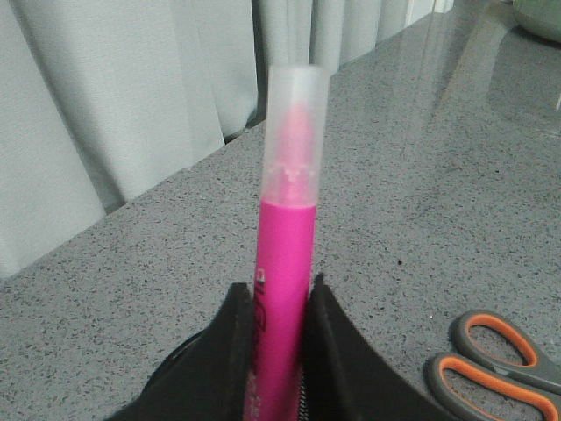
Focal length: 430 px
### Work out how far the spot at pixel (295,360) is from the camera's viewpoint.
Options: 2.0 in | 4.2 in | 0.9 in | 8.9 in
4.2 in

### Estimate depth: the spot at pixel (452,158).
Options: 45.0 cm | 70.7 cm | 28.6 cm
45.0 cm

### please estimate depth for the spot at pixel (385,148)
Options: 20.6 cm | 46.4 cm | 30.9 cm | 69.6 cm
46.4 cm

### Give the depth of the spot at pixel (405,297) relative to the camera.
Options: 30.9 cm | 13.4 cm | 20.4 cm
30.9 cm

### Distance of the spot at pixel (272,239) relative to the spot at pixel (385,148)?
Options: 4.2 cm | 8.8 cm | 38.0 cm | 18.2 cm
38.0 cm

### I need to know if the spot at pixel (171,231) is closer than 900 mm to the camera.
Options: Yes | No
Yes

